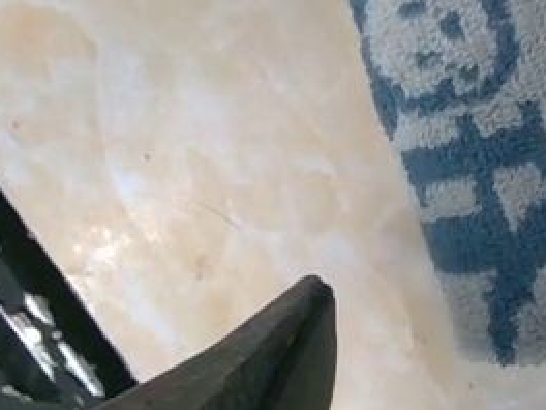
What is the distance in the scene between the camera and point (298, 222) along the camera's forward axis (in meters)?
0.180

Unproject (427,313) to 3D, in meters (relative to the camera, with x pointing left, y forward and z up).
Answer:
(-0.030, 0.174, -0.021)

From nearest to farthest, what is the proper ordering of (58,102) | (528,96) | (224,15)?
(528,96)
(224,15)
(58,102)

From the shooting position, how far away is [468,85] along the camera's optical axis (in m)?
0.137

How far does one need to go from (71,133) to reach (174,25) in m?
0.034

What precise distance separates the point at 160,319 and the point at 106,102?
0.047 meters

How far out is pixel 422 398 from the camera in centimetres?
18.0

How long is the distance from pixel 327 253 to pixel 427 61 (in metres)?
0.053

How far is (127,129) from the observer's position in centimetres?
19.0

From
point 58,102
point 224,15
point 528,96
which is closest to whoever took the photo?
point 528,96

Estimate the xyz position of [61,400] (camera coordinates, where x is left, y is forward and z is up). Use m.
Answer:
(0.045, 0.220, -0.044)

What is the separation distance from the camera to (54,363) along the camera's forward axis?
217 mm

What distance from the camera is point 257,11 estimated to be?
0.554ft

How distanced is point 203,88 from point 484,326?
0.233 ft

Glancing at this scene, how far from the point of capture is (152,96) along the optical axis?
18.5cm

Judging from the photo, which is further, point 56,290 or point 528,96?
point 56,290

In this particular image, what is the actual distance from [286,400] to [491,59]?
0.059 m

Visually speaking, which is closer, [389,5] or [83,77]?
[389,5]

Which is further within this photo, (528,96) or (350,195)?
(350,195)

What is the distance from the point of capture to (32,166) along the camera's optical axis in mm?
204

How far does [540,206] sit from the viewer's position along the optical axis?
0.138 metres

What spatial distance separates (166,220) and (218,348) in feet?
0.266

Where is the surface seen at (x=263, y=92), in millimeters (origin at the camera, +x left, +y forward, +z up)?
(1, 174, 21)
